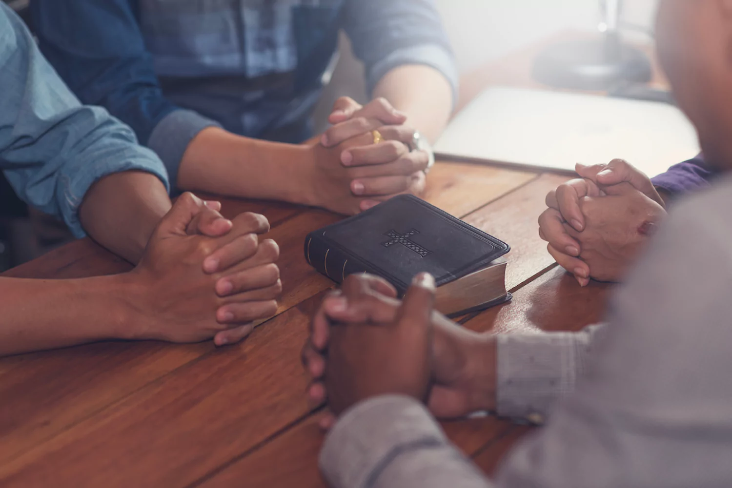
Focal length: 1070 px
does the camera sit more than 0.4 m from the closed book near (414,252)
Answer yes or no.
Yes.
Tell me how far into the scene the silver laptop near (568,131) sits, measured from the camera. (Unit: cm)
About 119.3 cm.
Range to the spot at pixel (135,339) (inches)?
About 34.9 in.
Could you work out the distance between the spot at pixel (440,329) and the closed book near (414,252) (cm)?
About 13.6 cm.
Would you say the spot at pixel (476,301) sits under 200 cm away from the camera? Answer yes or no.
Yes.
